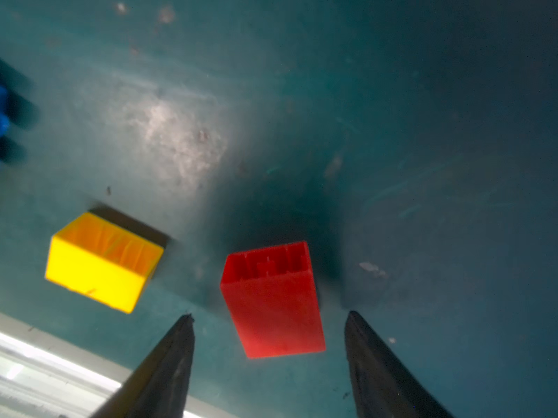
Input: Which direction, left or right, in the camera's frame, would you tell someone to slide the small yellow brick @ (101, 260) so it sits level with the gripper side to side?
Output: Right.
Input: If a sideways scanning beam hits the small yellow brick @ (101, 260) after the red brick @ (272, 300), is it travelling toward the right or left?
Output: Left.
